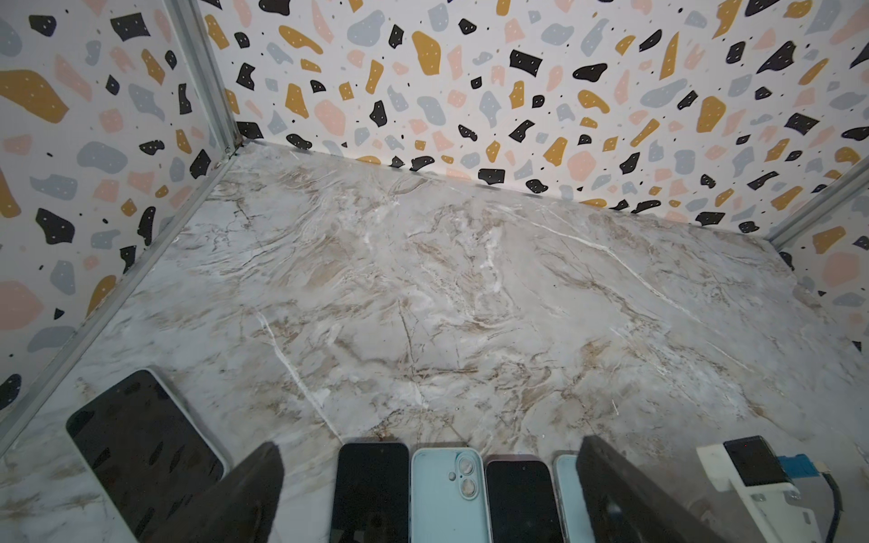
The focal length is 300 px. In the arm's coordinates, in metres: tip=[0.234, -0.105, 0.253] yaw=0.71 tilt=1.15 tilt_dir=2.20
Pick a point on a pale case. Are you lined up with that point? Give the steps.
Pale case: pixel (141, 450)
Spot straight below the gripper: (378, 519)
Error right in the image ≈ -0.222 m
Error up in the image ≈ 0.048 m
Image right, in the arm's axes = (cos(yaw), sin(yaw)) = (cos(0.71), sin(0.71)) = (0.758, 0.652)
Image up, in the arm's axes = (-sin(yaw), cos(yaw)) = (-0.652, 0.758)
Move = error right × image right + error up × image up = -0.222 × (0.758, 0.652) + 0.048 × (-0.652, 0.758) = (-0.200, -0.108) m
Goal = tip + move = (0.234, -0.105) + (-0.200, -0.108) = (0.034, -0.213) m
Distance to move = √((-0.200)² + (-0.108)²) = 0.227 m
Lined up (within 0.02 m)? 0.227 ≥ 0.02, so no
